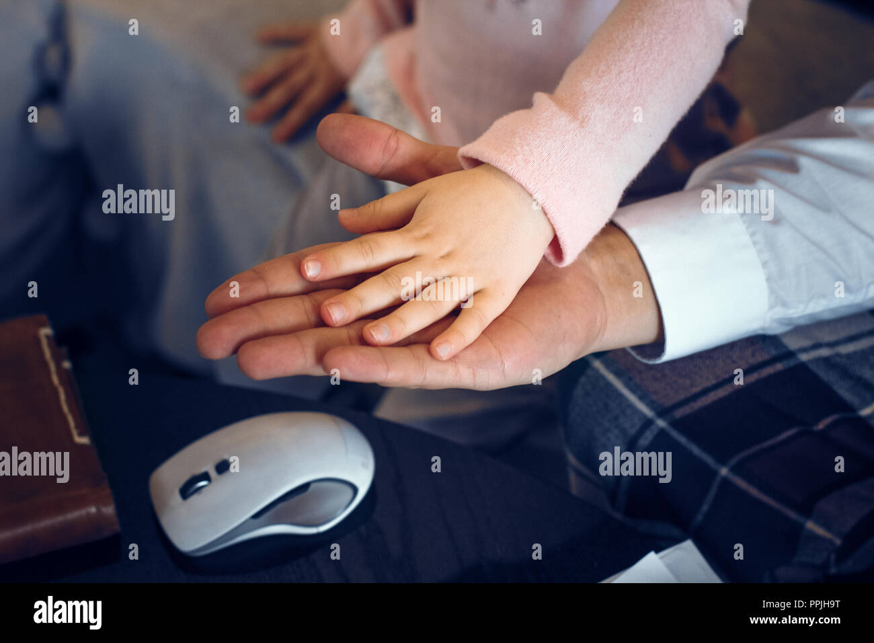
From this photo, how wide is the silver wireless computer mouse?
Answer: 0.05 metres
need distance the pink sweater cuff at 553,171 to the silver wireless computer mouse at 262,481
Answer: 0.19 metres
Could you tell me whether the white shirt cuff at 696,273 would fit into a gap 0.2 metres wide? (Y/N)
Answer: Y
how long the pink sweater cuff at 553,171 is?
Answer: 0.07 metres
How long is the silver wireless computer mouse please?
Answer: 0.10 metres
